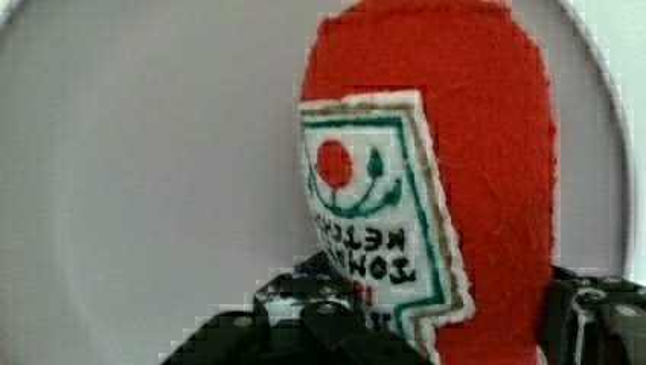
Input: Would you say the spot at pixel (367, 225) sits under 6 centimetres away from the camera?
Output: No
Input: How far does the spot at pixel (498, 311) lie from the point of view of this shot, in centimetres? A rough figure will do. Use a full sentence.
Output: The spot at pixel (498, 311) has a depth from the camera of 13 centimetres.
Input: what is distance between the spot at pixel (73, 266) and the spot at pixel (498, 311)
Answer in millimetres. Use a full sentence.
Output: Between the spot at pixel (73, 266) and the spot at pixel (498, 311), the distance is 153 millimetres.
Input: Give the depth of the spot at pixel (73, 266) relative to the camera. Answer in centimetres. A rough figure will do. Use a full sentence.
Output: The estimated depth of the spot at pixel (73, 266) from the camera is 18 centimetres.
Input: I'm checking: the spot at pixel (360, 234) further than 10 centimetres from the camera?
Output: Yes
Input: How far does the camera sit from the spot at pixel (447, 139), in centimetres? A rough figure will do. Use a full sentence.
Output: In camera coordinates, the spot at pixel (447, 139) has a depth of 11 centimetres.
